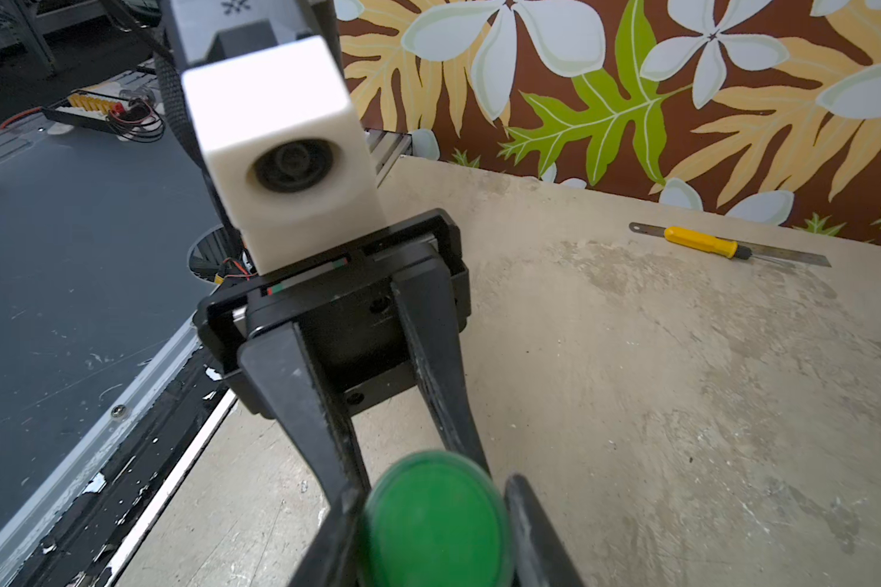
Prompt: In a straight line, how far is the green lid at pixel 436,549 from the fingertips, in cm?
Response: ~1.5 cm

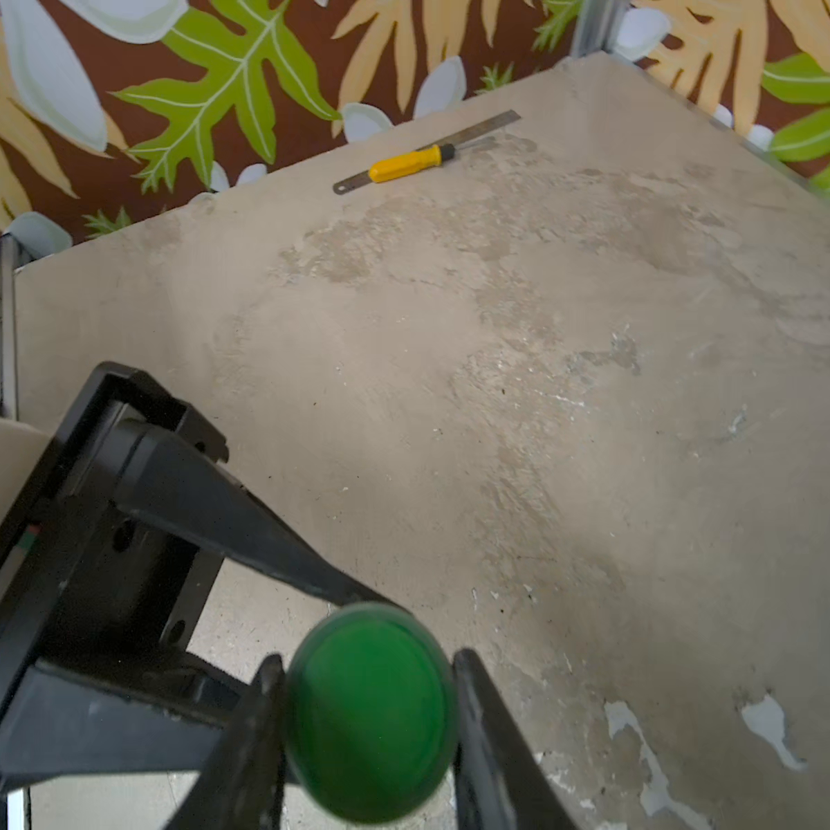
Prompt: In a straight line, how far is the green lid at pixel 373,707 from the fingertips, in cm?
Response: ~1.1 cm

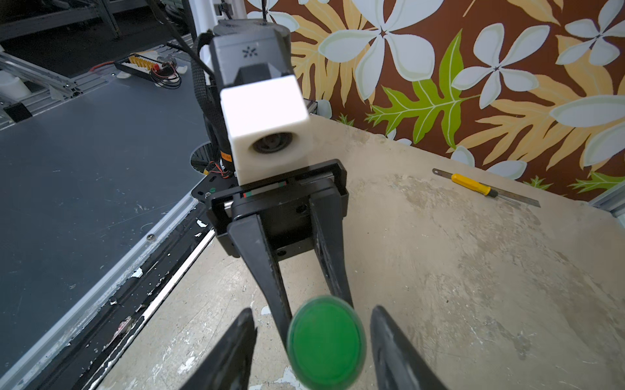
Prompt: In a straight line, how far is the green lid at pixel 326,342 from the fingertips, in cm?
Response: ~1.0 cm

